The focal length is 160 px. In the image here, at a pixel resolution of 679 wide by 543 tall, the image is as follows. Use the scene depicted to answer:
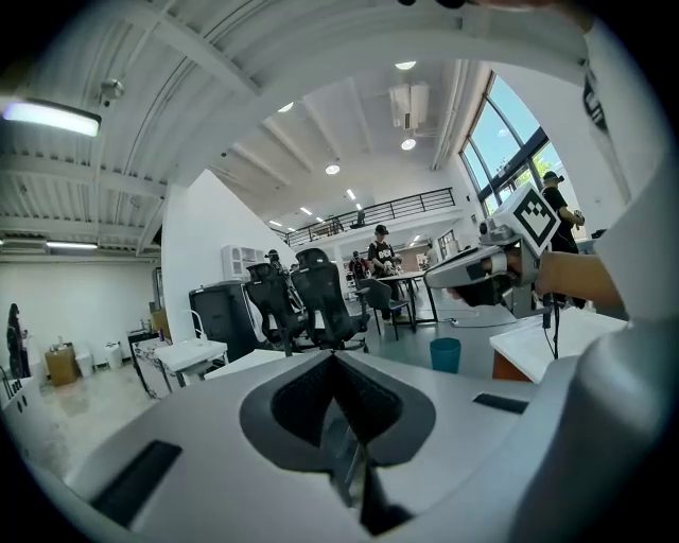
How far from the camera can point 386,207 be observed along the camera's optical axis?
6175 millimetres

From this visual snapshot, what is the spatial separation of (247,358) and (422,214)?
679.3 cm

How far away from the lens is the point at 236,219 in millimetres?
3241

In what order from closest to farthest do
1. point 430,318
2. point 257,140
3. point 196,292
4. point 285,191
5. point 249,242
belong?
point 196,292
point 430,318
point 249,242
point 257,140
point 285,191

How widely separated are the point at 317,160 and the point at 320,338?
7.32 m

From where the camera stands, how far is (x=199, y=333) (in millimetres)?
1377

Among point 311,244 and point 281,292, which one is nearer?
point 281,292

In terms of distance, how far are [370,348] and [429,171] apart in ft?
24.04

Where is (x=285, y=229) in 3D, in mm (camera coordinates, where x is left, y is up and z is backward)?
(2528, 2099, -7557)

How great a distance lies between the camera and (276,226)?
24.950ft

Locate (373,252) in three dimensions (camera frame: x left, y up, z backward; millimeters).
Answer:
(-615, 320, -2627)

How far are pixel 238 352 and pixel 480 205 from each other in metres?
7.17

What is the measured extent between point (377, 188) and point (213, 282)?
21.472 feet

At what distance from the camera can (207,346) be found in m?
1.06

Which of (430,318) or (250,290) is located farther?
(430,318)

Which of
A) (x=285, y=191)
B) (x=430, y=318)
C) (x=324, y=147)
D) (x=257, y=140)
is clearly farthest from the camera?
(x=285, y=191)

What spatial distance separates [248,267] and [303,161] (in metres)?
6.46

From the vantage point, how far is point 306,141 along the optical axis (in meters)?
5.12

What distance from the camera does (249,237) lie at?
3595mm

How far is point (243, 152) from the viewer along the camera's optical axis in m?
4.66

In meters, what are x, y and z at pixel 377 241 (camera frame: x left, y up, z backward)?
(-0.679, 0.524, -2.647)

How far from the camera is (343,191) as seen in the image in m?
6.42
